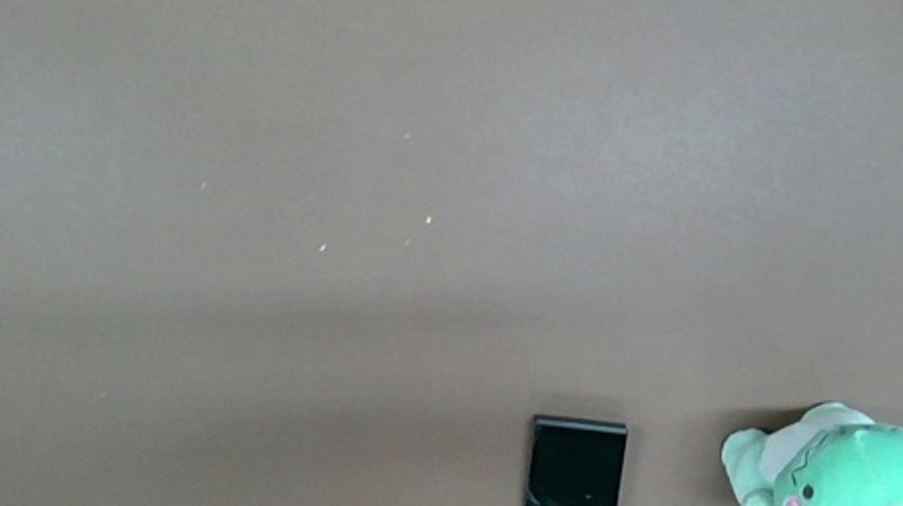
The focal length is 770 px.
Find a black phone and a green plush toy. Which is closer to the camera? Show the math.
Black phone: at (579, 455), depth ≈ 58.9 cm
Green plush toy: at (844, 489), depth ≈ 43.0 cm
Depths: 43.0 < 58.9
Closer to the camera: green plush toy
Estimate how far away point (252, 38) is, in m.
0.552
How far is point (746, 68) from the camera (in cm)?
55.9
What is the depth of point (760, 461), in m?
0.532
